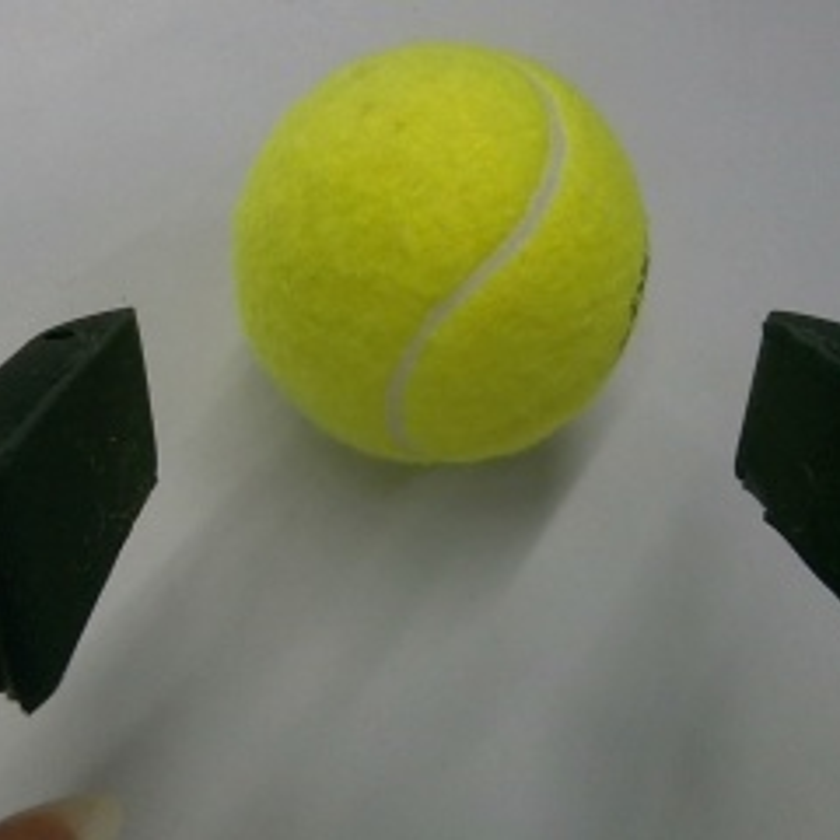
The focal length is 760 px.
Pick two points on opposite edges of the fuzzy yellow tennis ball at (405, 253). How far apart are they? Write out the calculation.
Physical size ≈ 6.0 cm
Opposite edges: (232, 253), (645, 253)
Apparent size = 645 - 232 = 413 px
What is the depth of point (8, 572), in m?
0.070
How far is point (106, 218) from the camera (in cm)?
15.7
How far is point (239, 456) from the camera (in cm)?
13.7
